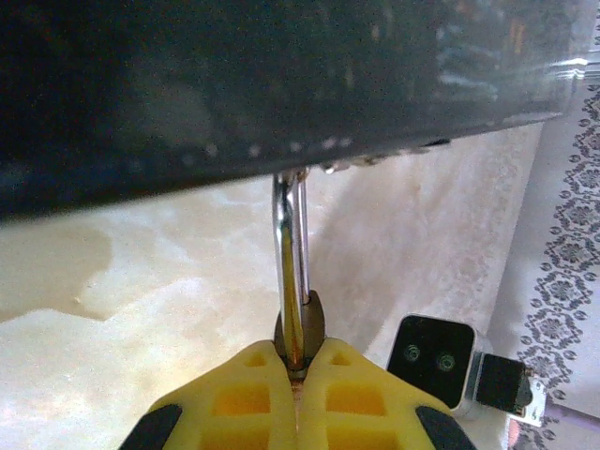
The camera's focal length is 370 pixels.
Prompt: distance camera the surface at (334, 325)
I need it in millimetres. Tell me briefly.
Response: The distance between the lens and the surface at (334, 325) is 203 mm.

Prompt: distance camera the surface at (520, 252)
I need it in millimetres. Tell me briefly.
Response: The distance between the lens and the surface at (520, 252) is 599 mm.

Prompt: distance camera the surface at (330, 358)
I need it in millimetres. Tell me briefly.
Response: The distance between the lens and the surface at (330, 358) is 82 mm.

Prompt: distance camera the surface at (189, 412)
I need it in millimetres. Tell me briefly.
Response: The distance between the lens and the surface at (189, 412) is 61 mm.

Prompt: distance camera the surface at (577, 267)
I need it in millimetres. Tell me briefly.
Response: The distance between the lens and the surface at (577, 267) is 551 mm.

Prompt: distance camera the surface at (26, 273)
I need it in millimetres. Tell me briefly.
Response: The distance between the lens and the surface at (26, 273) is 88 mm.

